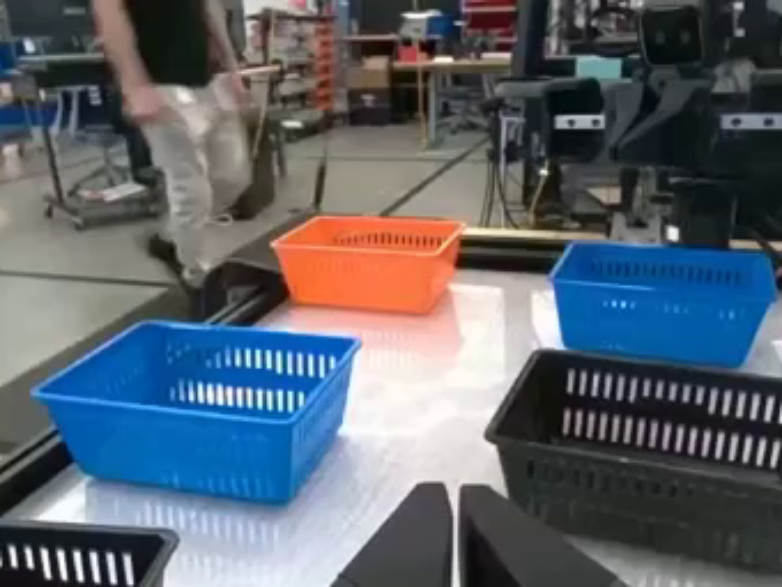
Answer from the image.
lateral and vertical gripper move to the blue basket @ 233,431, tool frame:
10.3 centimeters to the left; 12.3 centimeters down
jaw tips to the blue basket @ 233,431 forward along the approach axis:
31.6 centimeters
